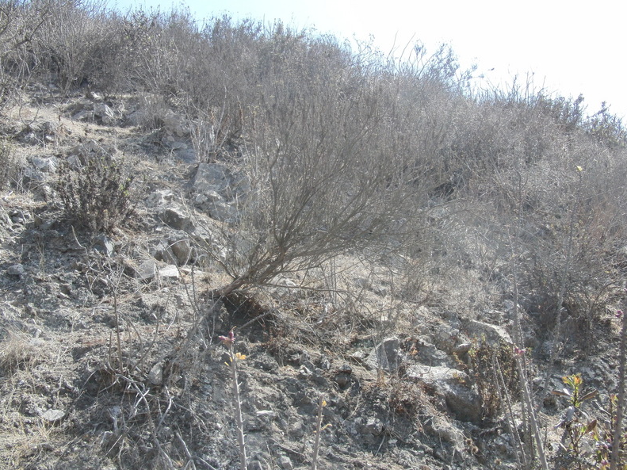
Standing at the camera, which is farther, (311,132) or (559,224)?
(559,224)

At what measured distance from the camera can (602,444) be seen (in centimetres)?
225

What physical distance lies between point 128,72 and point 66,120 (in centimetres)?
170

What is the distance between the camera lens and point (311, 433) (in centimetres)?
296

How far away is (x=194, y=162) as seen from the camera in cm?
563

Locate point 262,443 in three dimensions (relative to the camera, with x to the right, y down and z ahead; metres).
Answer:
(-0.27, 1.10, 2.77)

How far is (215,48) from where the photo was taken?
8.15 metres

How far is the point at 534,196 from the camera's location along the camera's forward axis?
6386 millimetres

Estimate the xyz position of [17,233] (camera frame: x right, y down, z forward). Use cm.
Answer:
(-208, -1, 370)

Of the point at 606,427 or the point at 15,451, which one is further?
the point at 606,427

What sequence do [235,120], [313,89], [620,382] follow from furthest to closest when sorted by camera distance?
[235,120] > [313,89] > [620,382]

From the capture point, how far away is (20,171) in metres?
4.26

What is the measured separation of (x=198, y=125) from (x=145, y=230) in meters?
1.94

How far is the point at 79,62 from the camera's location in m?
6.55

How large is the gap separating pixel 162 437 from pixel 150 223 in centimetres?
214

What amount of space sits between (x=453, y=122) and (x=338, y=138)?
171 inches

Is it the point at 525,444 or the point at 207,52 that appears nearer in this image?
the point at 525,444

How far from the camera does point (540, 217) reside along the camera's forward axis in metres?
6.14

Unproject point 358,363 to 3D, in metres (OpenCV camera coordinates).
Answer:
(0.31, 0.89, 3.64)

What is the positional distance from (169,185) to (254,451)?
3007 millimetres

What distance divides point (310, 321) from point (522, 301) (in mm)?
2521

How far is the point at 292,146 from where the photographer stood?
337 centimetres

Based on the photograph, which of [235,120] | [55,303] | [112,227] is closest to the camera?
[55,303]
